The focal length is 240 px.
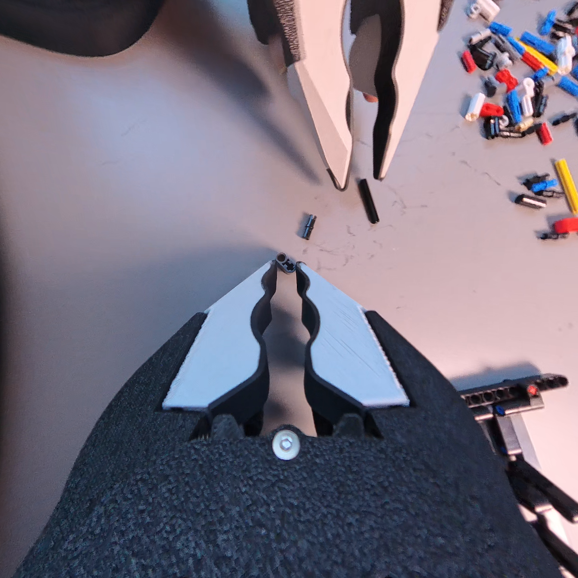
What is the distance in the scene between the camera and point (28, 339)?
0.143m

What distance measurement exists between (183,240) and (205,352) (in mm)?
101

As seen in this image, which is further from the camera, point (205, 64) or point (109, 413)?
point (205, 64)

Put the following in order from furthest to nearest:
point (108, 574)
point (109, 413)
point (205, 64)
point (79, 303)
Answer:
point (205, 64) → point (79, 303) → point (109, 413) → point (108, 574)

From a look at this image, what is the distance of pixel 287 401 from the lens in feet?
0.482

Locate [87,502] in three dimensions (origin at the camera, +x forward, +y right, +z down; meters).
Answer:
(0.047, -0.039, 0.041)

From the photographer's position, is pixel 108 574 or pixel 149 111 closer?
pixel 108 574

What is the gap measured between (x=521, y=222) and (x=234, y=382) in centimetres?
21.6

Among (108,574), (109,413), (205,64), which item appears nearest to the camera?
(108,574)

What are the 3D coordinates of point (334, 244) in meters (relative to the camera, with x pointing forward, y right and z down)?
(0.160, 0.030, -0.029)

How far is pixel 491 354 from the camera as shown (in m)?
0.156

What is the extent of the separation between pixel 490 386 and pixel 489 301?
53 millimetres

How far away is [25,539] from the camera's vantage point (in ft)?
0.430

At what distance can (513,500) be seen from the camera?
0.047 meters

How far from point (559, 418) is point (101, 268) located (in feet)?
0.993

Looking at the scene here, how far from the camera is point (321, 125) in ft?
0.401

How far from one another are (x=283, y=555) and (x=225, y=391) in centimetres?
3.5

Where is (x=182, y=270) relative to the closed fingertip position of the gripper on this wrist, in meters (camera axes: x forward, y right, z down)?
(0.000, -0.067, 0.003)

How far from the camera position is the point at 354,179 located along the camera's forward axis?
0.166 m

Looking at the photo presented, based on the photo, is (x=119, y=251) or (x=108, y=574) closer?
(x=108, y=574)

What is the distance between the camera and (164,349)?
79 mm

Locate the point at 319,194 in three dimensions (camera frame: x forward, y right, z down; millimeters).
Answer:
(163, 20, -64)

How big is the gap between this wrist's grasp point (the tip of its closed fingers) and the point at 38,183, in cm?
16.7

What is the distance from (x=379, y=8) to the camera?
113mm

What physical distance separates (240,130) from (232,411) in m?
0.174

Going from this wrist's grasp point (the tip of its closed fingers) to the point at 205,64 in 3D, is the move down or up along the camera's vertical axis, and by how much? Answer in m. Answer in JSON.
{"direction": "up", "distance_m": 0.142}

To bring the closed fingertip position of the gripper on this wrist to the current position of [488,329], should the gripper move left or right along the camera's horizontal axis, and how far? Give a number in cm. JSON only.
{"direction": "right", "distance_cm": 13.0}
